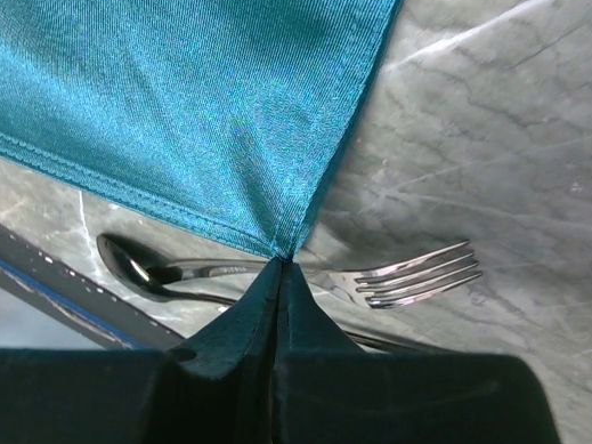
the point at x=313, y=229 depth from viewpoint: 16.5 centimeters.
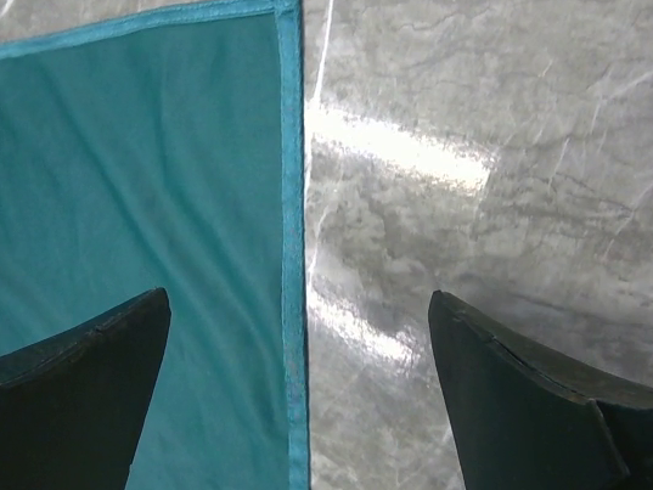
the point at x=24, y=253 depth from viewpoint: 27.8 centimeters.
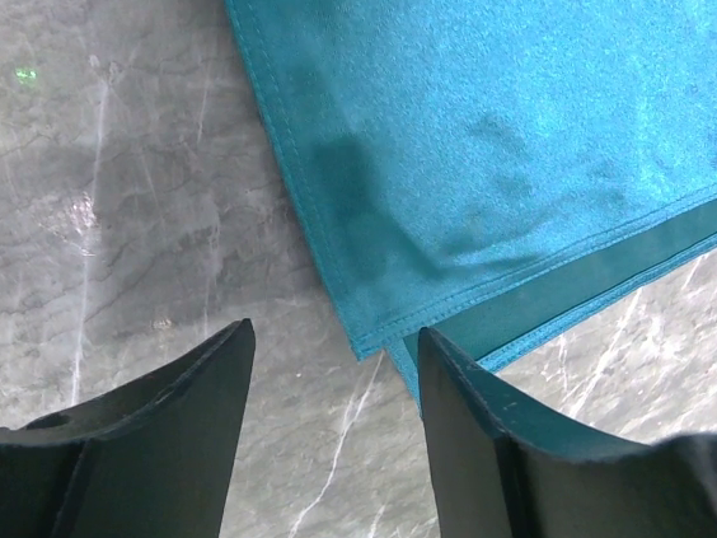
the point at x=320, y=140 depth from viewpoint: 14.7 centimeters.
